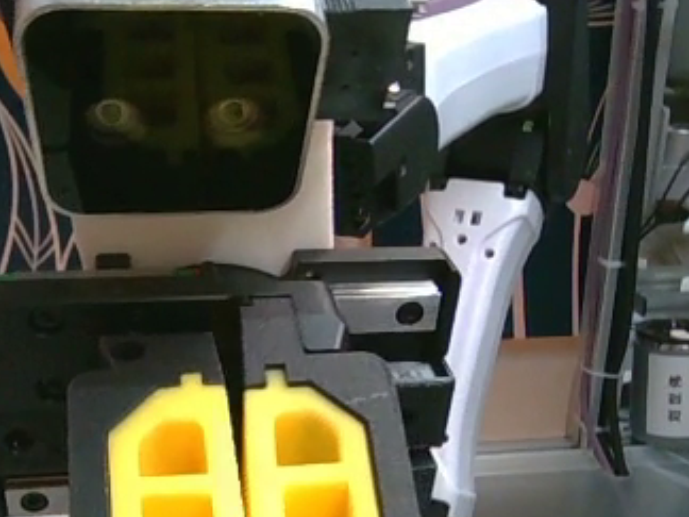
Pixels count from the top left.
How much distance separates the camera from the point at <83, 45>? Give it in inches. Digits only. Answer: 4.5
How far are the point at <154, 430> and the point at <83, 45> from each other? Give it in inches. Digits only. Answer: 2.3
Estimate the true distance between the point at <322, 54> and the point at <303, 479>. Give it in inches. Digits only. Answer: 2.5
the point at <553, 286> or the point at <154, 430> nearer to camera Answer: point at <154, 430>
